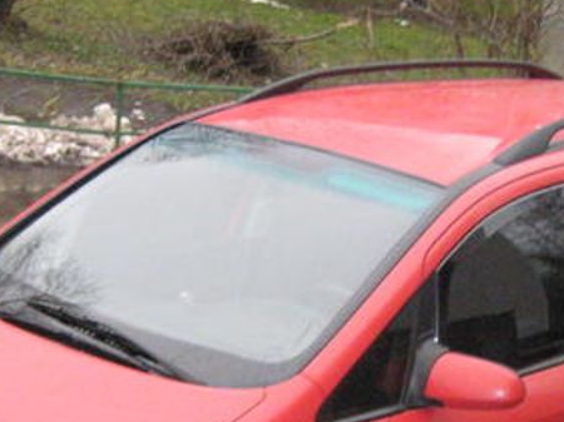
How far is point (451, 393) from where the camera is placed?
13.3 feet

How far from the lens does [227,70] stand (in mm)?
16762

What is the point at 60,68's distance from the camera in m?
16.9

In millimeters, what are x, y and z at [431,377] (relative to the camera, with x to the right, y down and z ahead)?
(391, 435, 4105)

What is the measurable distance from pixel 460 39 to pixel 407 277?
8.89 meters

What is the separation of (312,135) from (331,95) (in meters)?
0.62

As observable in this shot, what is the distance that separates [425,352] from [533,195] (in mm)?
725

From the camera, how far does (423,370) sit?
416 cm

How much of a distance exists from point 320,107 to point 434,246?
108 cm

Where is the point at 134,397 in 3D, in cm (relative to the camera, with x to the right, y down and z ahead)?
(-37, 47, 394)

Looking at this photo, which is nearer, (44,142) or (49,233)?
(49,233)

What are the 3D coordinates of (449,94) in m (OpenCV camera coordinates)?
(0.58, -0.41, 5.54)

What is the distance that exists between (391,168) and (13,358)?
48.9 inches

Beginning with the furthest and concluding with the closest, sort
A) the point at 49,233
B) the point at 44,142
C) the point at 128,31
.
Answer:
the point at 128,31
the point at 44,142
the point at 49,233

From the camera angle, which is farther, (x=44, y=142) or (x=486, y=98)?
(x=44, y=142)

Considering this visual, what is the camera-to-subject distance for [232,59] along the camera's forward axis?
1677 cm

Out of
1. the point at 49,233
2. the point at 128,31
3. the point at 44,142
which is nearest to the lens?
the point at 49,233

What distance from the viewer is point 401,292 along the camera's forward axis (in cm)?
421

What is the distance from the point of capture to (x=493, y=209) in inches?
178

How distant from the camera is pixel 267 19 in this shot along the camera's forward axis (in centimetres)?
2562

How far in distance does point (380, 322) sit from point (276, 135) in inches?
39.2

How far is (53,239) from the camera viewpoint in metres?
4.85

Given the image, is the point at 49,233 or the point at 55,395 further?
the point at 49,233
